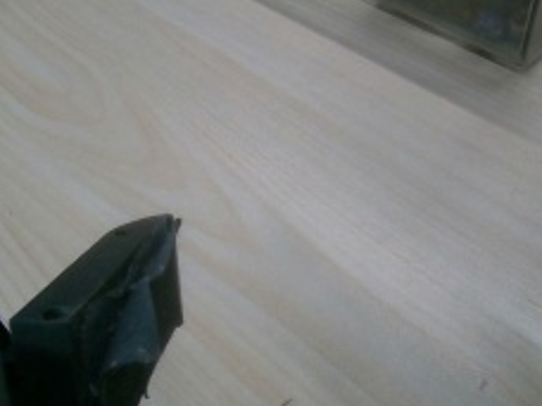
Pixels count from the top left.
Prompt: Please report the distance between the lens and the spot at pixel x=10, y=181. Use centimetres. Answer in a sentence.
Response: The z-distance from the camera to the spot at pixel x=10, y=181 is 18.3 cm.

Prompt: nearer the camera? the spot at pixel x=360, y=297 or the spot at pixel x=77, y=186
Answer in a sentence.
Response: Of the spot at pixel x=360, y=297 and the spot at pixel x=77, y=186, the lower depth value goes to the spot at pixel x=360, y=297.

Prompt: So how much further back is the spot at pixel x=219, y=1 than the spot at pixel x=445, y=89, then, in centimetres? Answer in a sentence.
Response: The depth of the spot at pixel x=219, y=1 exceeds that of the spot at pixel x=445, y=89 by 4.8 cm.

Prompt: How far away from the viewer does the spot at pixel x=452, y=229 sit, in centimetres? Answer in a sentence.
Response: The range from the camera to the spot at pixel x=452, y=229 is 13.4 cm.

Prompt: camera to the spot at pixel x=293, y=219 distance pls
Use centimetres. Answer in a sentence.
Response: In this image, the depth of the spot at pixel x=293, y=219 is roughly 14.8 cm.

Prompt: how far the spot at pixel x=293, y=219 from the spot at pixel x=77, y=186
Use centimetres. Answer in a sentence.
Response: The actual distance between the spot at pixel x=293, y=219 and the spot at pixel x=77, y=186 is close to 7.4 cm.

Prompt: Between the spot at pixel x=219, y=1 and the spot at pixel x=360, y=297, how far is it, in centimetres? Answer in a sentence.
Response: In the real scene, the spot at pixel x=360, y=297 and the spot at pixel x=219, y=1 are separated by 13.5 cm, point to point.

